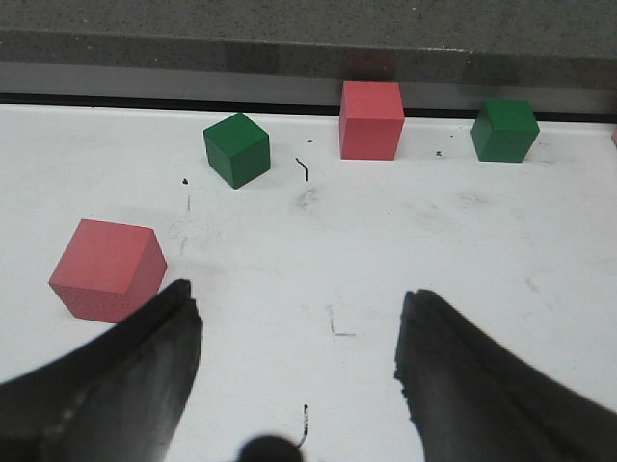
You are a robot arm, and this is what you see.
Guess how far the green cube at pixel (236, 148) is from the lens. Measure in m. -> around 0.452 metres
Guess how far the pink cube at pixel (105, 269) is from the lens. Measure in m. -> around 0.354 metres
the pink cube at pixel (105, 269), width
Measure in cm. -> around 8.0 centimetres
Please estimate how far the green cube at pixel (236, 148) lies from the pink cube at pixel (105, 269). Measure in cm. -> around 16.4 centimetres
